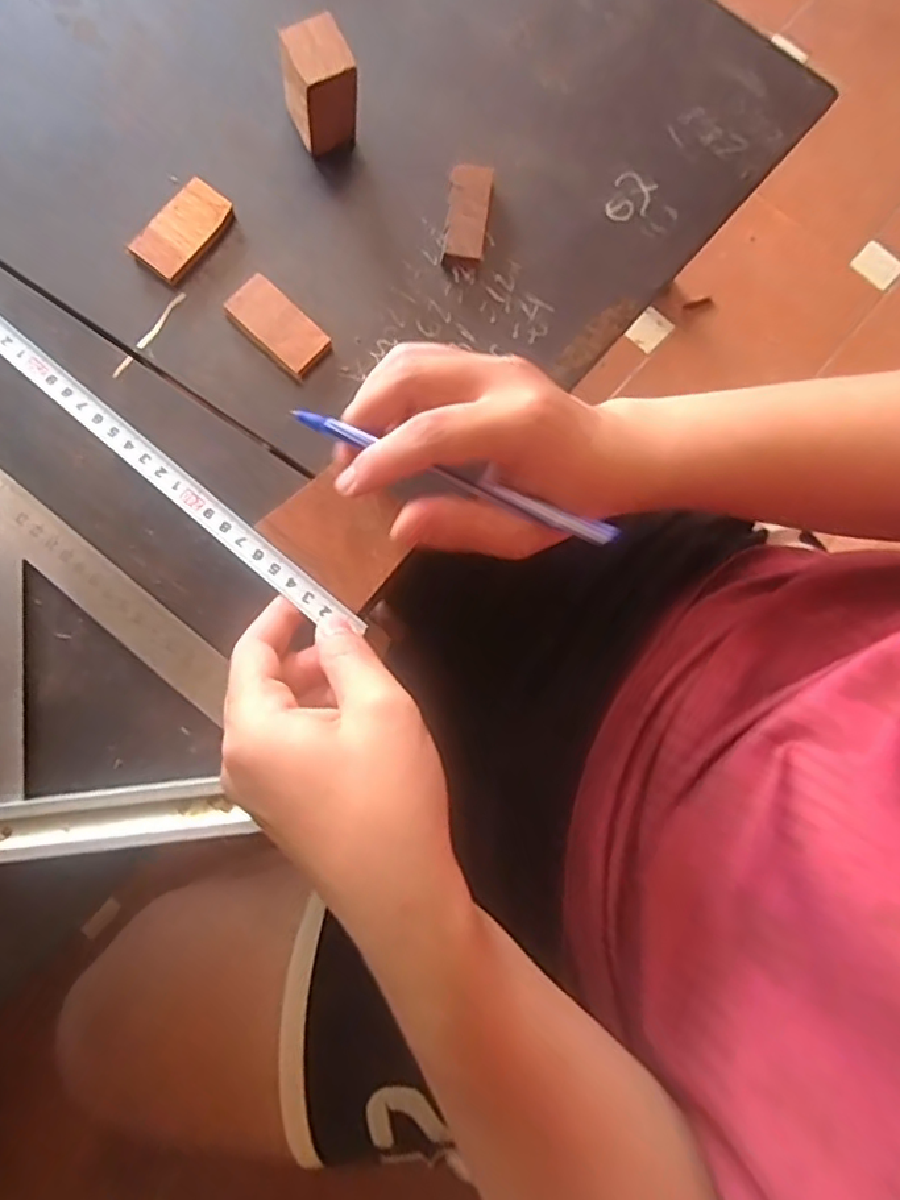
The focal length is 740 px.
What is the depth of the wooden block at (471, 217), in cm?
39.8
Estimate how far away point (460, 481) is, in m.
0.302
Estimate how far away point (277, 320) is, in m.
0.384
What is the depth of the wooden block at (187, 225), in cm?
39.9
